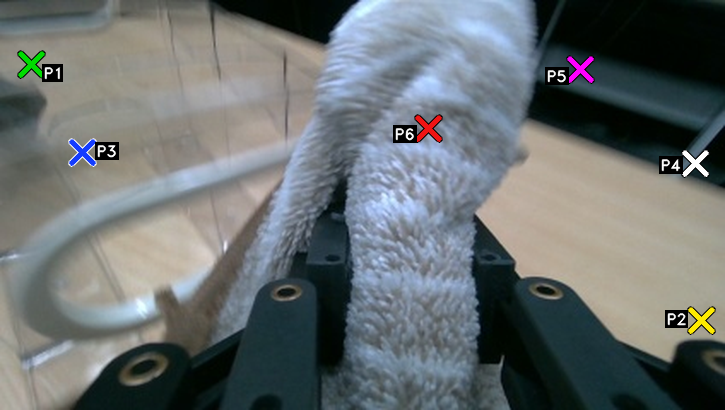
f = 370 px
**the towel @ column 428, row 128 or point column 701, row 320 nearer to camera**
The towel @ column 428, row 128

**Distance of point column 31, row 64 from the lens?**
Roughly 0.387 m

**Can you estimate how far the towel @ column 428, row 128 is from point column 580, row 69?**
Roughly 1.970 m

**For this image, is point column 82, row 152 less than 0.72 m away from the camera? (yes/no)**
Yes

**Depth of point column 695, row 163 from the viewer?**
Roughly 1.618 m

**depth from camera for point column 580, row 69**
Roughly 1.676 m

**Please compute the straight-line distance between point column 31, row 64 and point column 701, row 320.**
Roughly 0.631 m

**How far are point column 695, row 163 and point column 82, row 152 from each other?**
Roughly 2.147 m

